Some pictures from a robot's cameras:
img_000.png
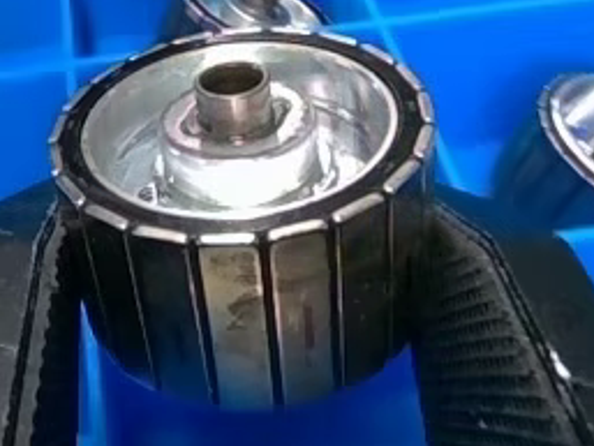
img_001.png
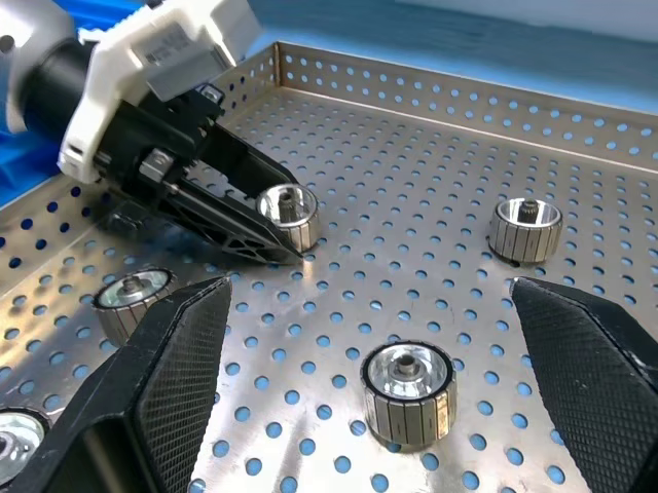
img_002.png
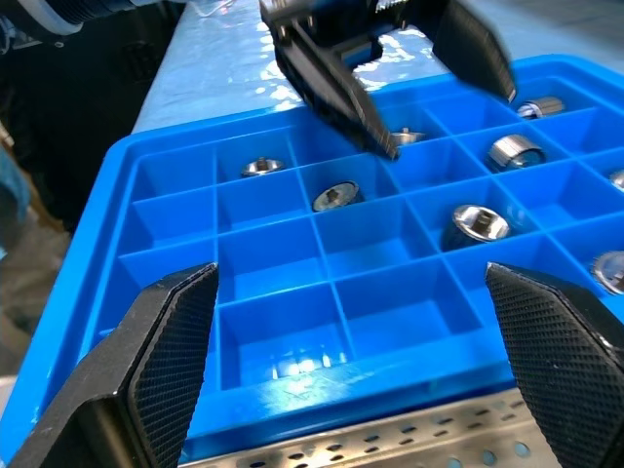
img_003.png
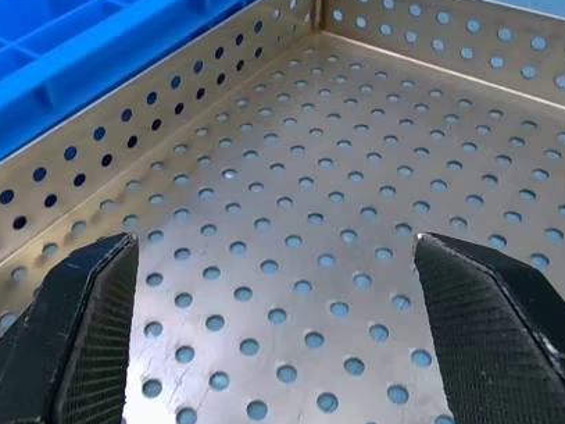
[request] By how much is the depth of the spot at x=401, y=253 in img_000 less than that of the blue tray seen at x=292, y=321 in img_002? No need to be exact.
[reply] 11 centimeters.
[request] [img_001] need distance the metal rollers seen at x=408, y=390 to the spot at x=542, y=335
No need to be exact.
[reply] 7 centimeters.
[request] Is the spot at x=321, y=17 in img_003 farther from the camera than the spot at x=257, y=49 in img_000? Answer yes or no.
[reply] Yes.
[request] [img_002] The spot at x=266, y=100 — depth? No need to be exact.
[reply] 44 centimeters.
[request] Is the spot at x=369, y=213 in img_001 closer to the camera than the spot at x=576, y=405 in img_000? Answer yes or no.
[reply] No.
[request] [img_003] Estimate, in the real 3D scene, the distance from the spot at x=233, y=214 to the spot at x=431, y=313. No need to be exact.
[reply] 13 centimeters.
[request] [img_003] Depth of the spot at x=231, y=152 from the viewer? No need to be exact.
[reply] 25 centimeters.
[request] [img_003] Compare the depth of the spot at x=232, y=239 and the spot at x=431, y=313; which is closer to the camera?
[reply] The spot at x=431, y=313.
